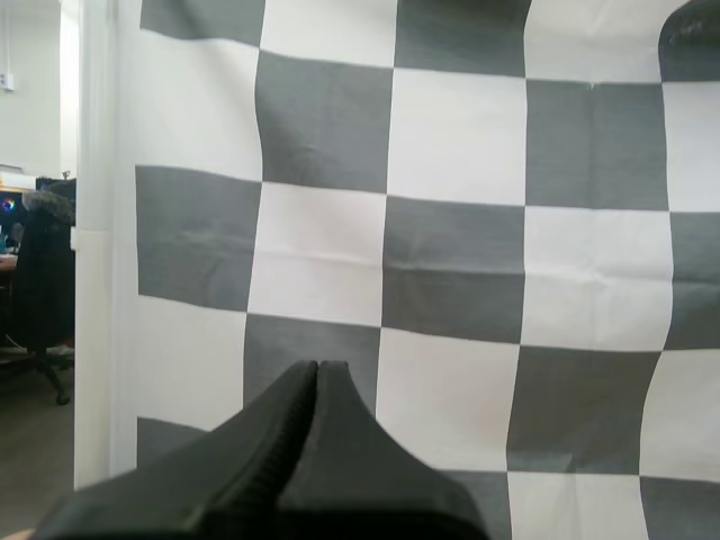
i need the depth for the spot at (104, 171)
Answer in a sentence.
From the viewpoint of this photo, the spot at (104, 171) is 0.506 m away.
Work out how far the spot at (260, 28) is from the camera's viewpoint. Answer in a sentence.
The estimated depth of the spot at (260, 28) from the camera is 0.505 m.
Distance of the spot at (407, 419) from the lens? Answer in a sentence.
The spot at (407, 419) has a depth from the camera of 0.502 m.
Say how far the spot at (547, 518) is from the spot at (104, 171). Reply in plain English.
Straight-line distance, the spot at (547, 518) to the spot at (104, 171): 0.645 m.
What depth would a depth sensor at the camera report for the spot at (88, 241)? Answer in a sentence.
The picture puts the spot at (88, 241) at a depth of 0.503 m.
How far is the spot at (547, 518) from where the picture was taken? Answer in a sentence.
The camera is separated from the spot at (547, 518) by 0.488 m.
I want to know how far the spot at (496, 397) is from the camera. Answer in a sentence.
The distance between the camera and the spot at (496, 397) comes out to 0.498 m.
